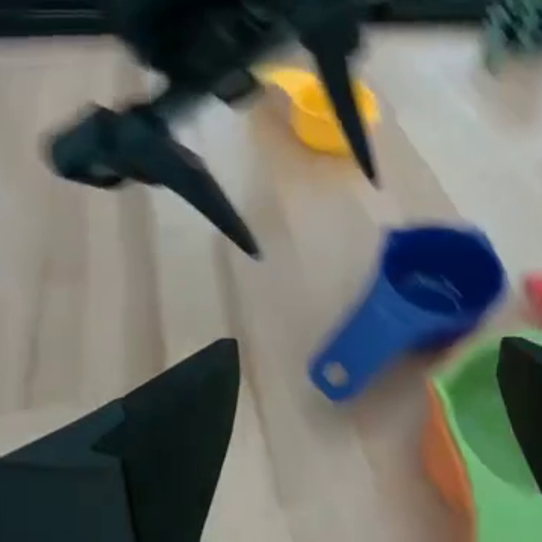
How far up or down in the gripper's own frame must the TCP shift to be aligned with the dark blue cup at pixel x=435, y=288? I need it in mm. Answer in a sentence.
It's 65 mm down in the gripper's frame.

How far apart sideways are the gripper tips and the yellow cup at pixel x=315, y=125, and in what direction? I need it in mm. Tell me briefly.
Maybe 17 mm left.

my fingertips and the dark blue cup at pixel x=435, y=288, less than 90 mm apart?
No.

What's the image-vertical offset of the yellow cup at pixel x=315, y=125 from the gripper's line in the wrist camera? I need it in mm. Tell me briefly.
Estimate: 28 mm up.

